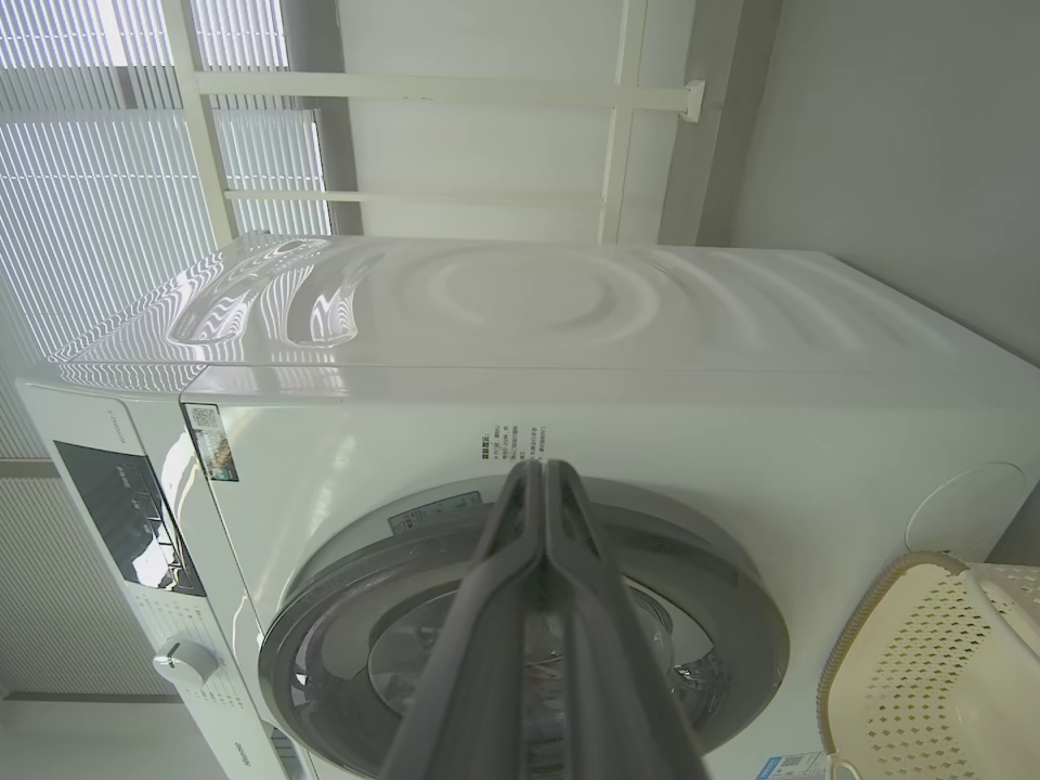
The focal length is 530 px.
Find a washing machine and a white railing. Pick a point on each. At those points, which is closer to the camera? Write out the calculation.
Washing machine: at (291, 418), depth ≈ 37.5 cm
White railing: at (623, 95), depth ≈ 108.2 cm
Comparison: 37.5 < 108.2
Closer to the camera: washing machine
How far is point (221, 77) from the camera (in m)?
1.029
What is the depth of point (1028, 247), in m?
0.473
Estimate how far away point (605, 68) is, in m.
1.097
